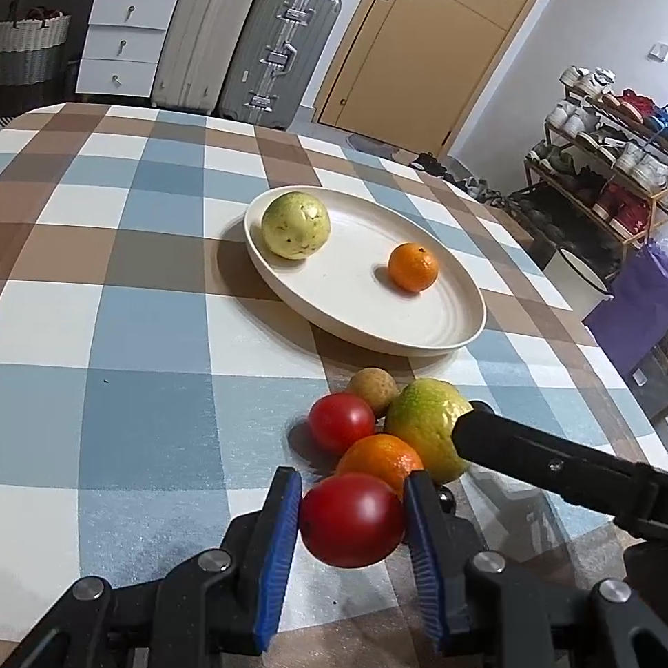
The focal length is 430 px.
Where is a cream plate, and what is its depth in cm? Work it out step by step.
Location: (342, 288)
Edges: (246, 214), (481, 331)
Apparent span = sqrt((481 - 246)^2 + (331 - 214)^2) = 263 px
Real span ≈ 19.4 cm
Distance = focal length * real span / apparent span = 430 * 19.4 / 263 = 31.7 cm
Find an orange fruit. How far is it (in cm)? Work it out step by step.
Location: (411, 267)
Edges: (394, 249), (430, 284)
Apparent span = sqrt((430 - 394)^2 + (284 - 249)^2) = 50 px
Real span ≈ 4.0 cm
Distance = focal length * real span / apparent span = 430 * 4.0 / 50 = 34.4 cm
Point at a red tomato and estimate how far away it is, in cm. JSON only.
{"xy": [350, 518], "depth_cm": 11.1}
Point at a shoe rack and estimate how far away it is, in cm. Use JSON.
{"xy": [664, 202], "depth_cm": 120.3}
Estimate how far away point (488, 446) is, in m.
0.146
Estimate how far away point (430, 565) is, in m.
0.084
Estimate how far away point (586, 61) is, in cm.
153.1
